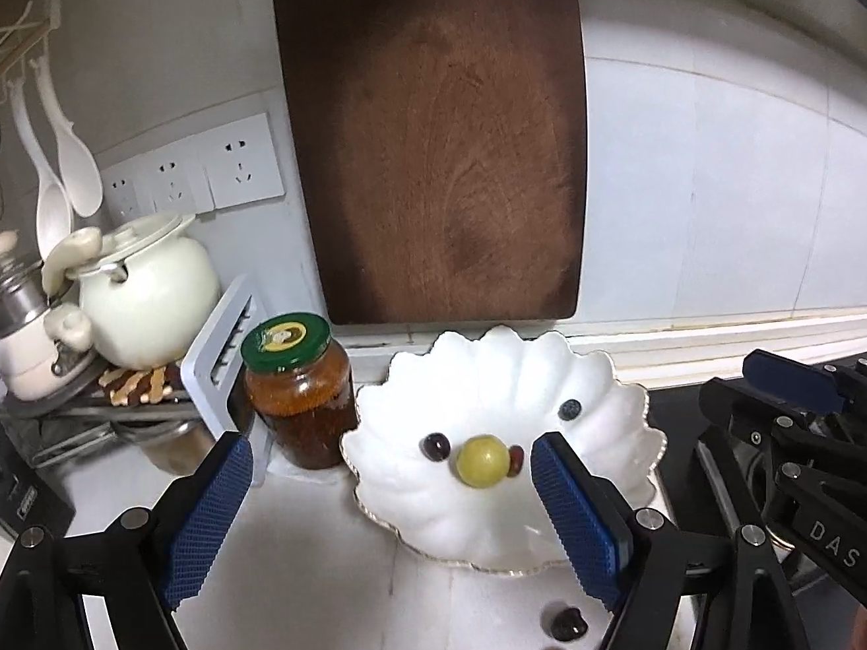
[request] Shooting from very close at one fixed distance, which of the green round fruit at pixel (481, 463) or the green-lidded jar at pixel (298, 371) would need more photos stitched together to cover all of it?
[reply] the green-lidded jar
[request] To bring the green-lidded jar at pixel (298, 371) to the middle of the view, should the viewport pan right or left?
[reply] left
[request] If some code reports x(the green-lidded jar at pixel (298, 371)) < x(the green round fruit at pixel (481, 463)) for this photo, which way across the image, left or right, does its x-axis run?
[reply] right
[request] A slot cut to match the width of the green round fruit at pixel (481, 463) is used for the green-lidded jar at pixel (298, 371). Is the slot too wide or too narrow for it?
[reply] too narrow
